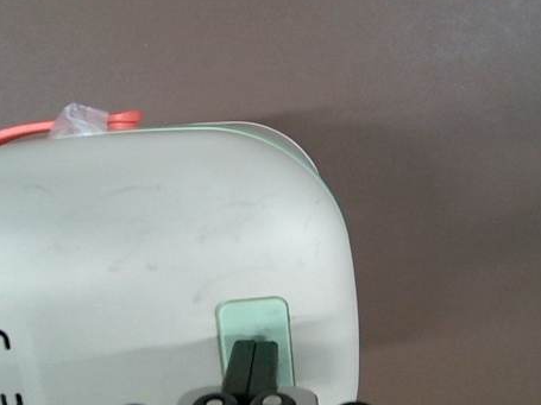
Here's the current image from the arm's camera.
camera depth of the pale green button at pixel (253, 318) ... 16.3 cm
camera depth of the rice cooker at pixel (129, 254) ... 15.9 cm
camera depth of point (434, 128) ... 32.5 cm
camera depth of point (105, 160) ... 15.9 cm
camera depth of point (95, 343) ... 16.7 cm
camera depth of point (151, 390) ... 17.2 cm
